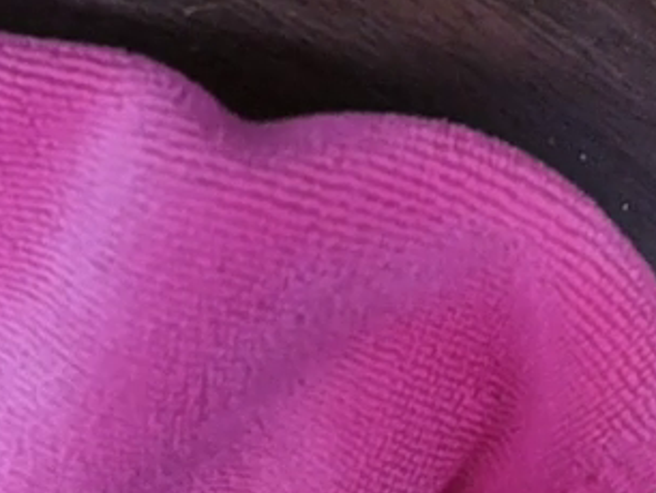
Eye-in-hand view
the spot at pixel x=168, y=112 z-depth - 7.1 centimeters
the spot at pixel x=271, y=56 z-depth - 7.7 centimeters
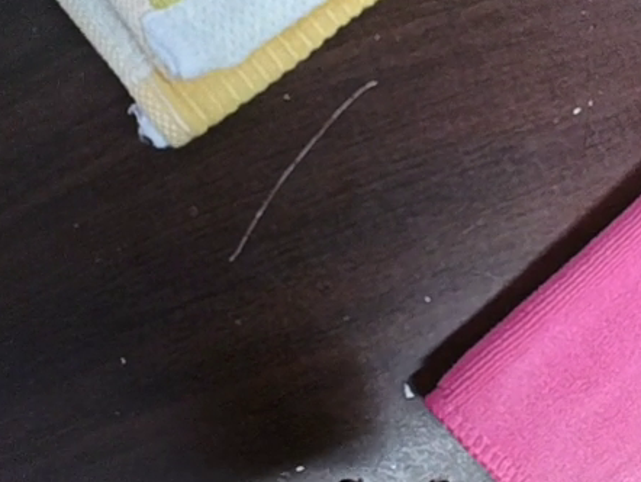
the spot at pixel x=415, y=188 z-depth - 11.6 centimeters
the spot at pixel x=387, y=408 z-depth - 11.7 centimeters
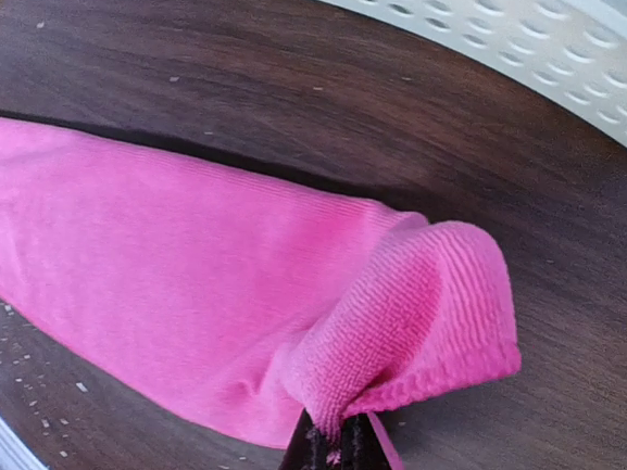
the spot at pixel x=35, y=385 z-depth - 24.2 centimeters
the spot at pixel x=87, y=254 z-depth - 19.2 centimeters
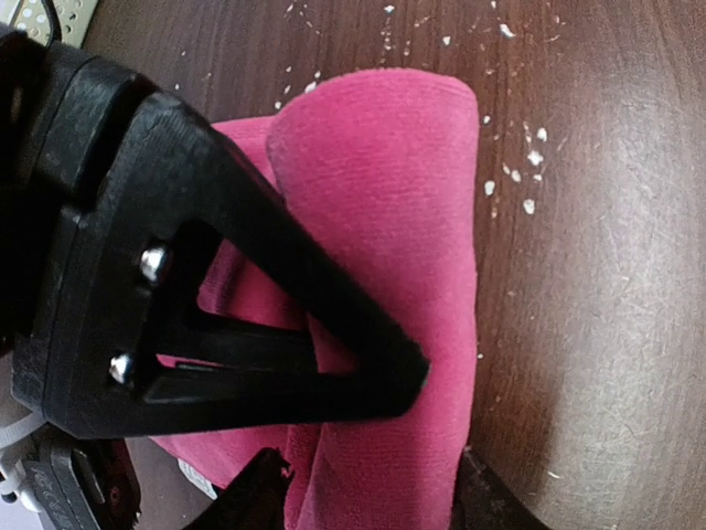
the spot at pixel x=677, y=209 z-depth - 8.0 centimeters
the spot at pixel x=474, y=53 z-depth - 10.4 centimeters
